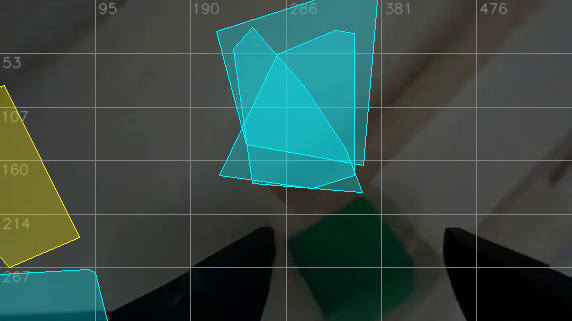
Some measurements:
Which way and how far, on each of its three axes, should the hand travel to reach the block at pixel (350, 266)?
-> left: 0.3 cm, down: 0.5 cm, back: 0.7 cm
